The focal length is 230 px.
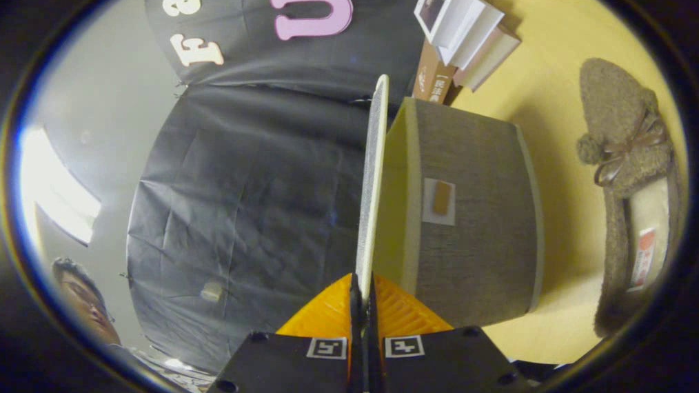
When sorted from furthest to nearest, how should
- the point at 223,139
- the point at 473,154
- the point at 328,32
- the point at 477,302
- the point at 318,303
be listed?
the point at 223,139 → the point at 328,32 → the point at 473,154 → the point at 477,302 → the point at 318,303

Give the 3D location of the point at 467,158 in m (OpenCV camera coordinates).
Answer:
(0.115, -0.042, 0.197)

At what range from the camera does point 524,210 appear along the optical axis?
18.9 centimetres

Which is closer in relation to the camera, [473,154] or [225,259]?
[473,154]

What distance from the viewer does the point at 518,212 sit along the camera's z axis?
0.187 metres

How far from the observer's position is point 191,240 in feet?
2.579

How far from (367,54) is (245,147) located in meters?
0.686

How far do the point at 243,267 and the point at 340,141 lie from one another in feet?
2.333

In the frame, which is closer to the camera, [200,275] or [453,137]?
[453,137]

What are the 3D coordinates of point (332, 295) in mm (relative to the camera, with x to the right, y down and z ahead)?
(-10, 62, 114)

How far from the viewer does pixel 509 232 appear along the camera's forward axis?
0.585 feet

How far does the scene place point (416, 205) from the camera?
0.574 feet

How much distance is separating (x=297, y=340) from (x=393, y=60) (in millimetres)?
984

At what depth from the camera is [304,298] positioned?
2.444ft

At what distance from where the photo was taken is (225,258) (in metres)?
0.775

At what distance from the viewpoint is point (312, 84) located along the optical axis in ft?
3.088

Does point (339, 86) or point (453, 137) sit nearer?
point (453, 137)

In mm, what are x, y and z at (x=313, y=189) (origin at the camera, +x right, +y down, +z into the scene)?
(-140, -28, 865)

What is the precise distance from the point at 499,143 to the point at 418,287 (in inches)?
7.96

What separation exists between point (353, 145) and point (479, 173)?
30.41 inches

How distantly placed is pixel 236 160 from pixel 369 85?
70.7 centimetres

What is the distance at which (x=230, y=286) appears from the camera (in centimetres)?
74.3

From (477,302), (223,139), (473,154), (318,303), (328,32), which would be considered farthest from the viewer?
(223,139)
